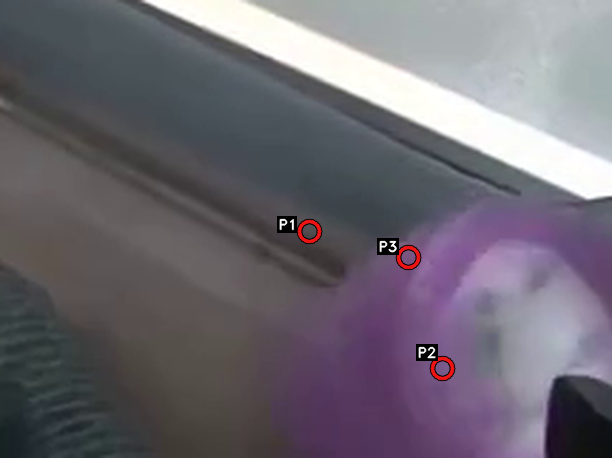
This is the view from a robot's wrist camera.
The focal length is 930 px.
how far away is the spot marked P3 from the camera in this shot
15.2 cm.

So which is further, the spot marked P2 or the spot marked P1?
The spot marked P1.

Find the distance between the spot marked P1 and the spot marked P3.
3.4 cm.

